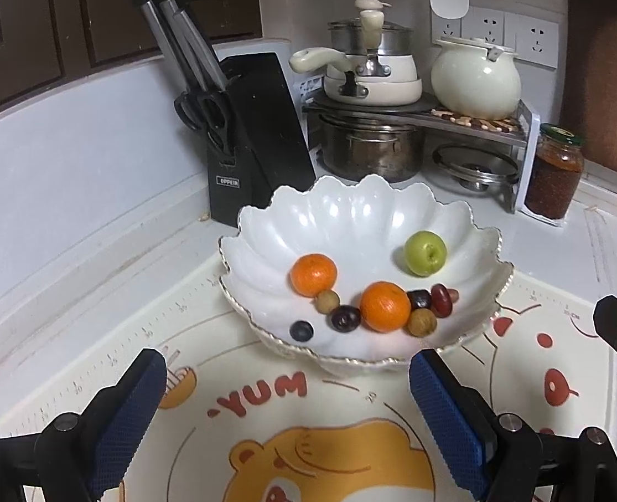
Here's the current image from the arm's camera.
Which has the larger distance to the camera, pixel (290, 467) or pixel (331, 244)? pixel (331, 244)
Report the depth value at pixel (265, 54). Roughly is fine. about 39 cm
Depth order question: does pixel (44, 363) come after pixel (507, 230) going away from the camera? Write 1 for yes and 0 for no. 0
